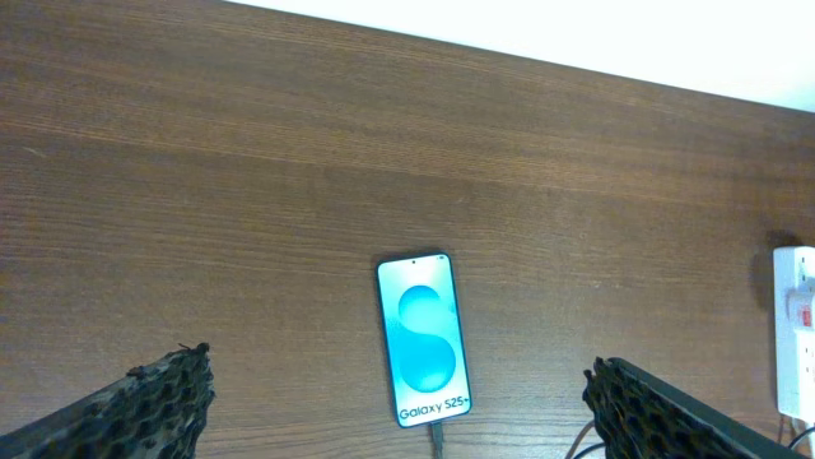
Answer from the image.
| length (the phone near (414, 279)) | 15 centimetres |
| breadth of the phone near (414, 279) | 7 centimetres |
